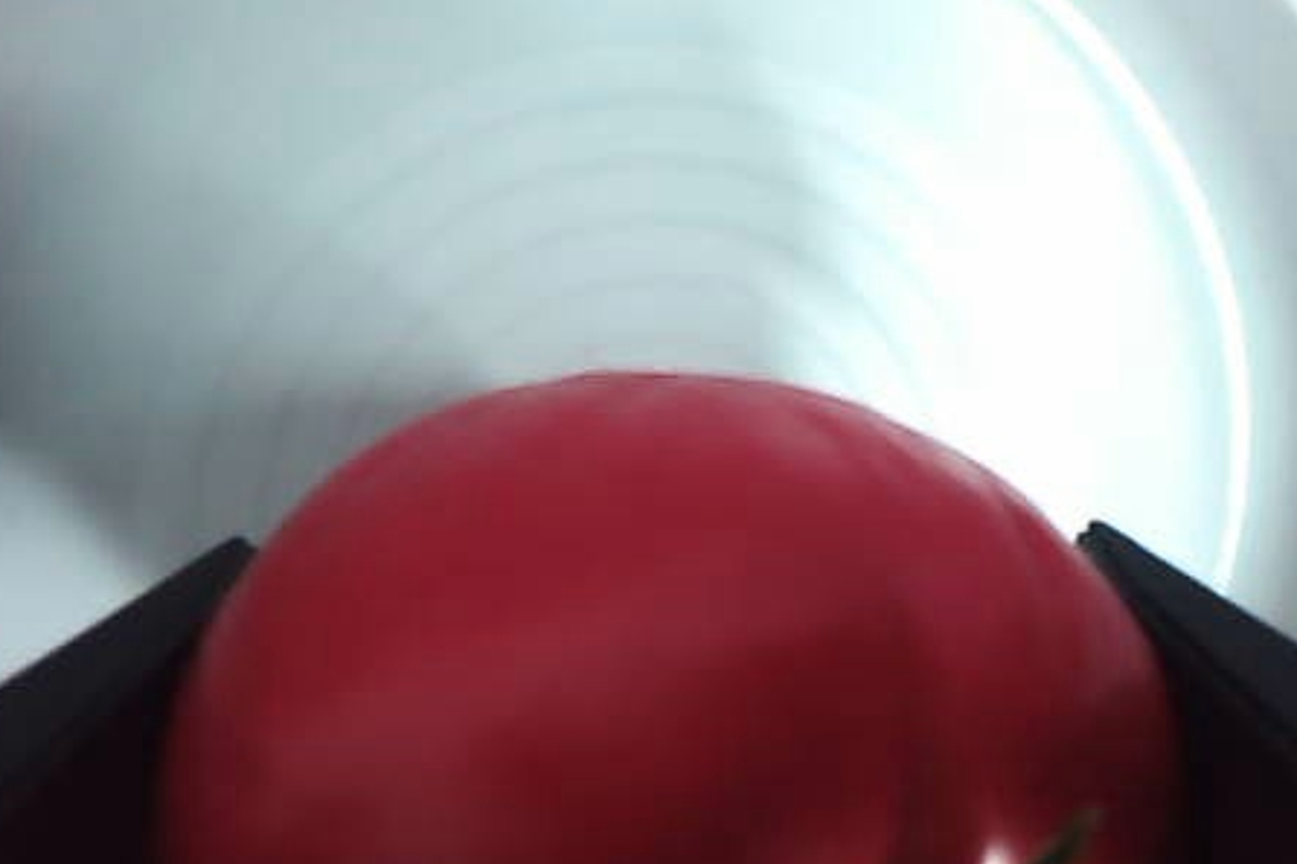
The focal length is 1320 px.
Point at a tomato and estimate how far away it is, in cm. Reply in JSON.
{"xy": [626, 658], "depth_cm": 7.6}
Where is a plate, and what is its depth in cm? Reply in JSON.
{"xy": [542, 18], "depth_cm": 14.3}
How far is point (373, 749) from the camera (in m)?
0.075
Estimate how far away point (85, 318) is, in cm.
13.8
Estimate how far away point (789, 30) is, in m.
0.149
